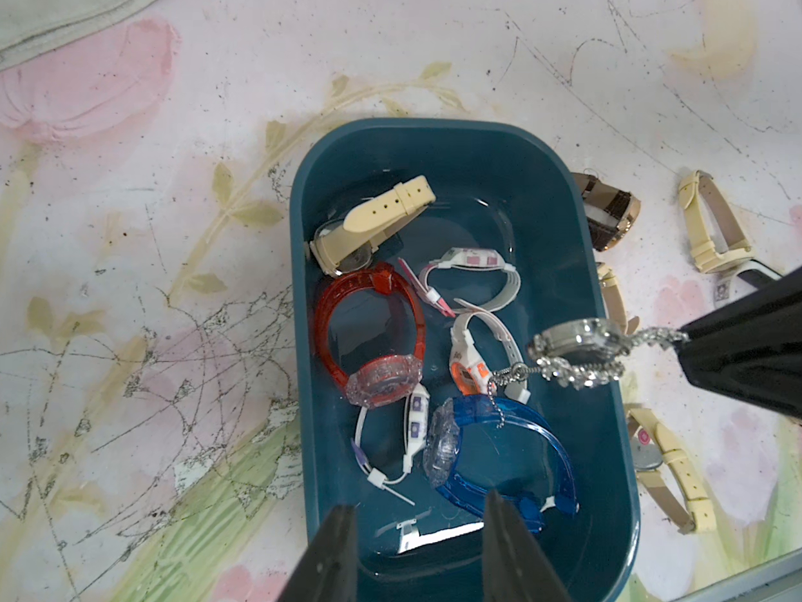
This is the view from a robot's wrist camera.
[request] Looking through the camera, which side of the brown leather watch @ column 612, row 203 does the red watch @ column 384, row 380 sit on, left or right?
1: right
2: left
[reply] 2: left
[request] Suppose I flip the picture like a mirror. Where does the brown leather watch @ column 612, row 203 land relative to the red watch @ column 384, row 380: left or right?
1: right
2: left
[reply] 2: left
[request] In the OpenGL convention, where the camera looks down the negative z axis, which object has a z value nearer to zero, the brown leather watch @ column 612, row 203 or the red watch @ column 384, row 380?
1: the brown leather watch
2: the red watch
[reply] 2: the red watch
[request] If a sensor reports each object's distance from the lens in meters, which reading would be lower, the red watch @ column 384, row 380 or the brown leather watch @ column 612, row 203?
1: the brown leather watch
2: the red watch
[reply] 2: the red watch
